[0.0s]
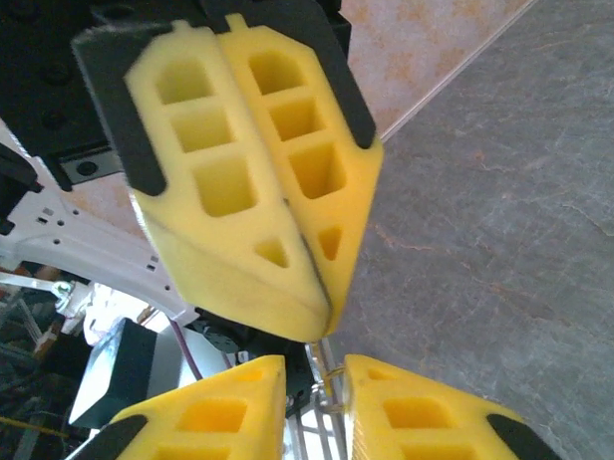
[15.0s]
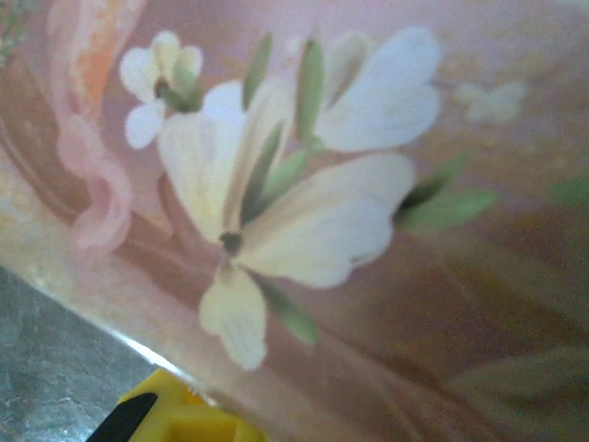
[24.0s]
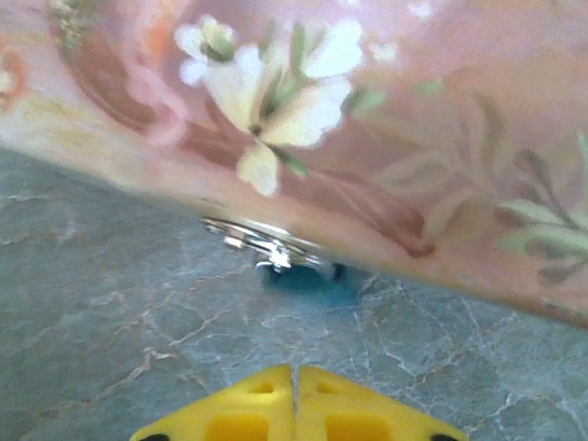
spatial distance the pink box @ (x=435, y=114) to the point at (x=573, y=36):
0.9 in
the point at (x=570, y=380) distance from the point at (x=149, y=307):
6.1 in
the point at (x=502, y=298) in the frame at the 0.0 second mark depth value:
13.7 in
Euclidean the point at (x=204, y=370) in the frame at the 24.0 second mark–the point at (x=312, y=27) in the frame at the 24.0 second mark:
5.4 in
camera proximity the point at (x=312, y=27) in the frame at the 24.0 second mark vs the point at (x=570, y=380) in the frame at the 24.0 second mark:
the point at (x=312, y=27) in the frame at the 24.0 second mark
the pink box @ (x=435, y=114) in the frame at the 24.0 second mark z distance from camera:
2.6 in
